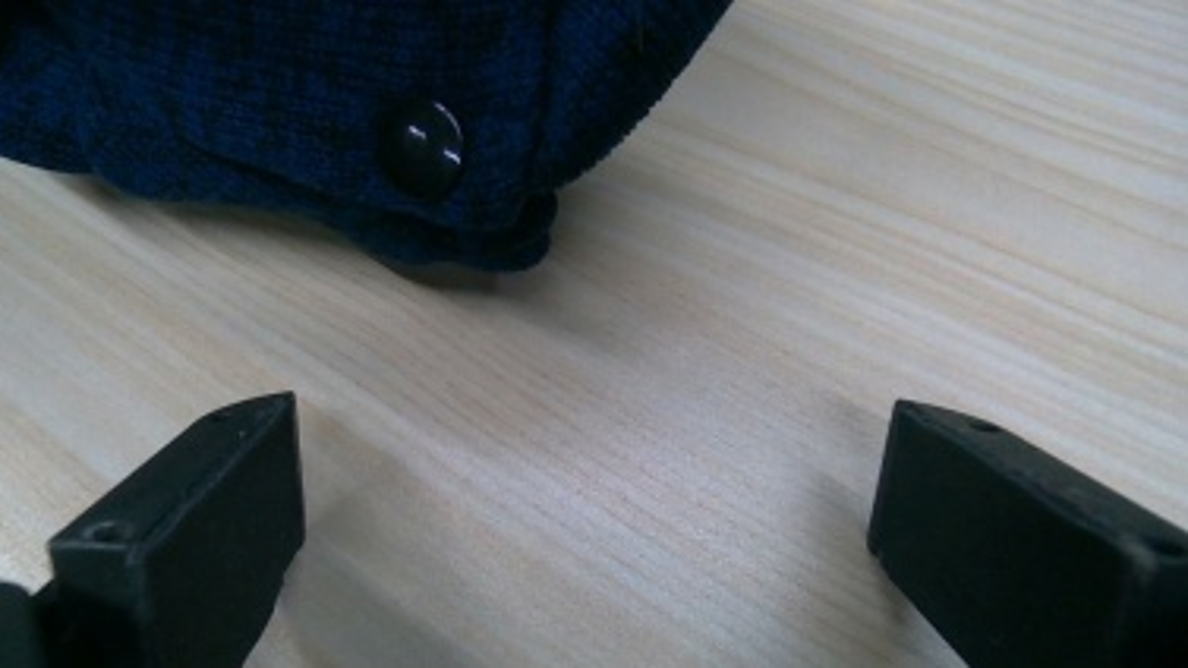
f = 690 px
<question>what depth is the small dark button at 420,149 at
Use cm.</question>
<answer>10 cm</answer>
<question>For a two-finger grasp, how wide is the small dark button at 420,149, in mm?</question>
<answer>13 mm</answer>
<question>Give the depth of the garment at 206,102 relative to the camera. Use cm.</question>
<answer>11 cm</answer>
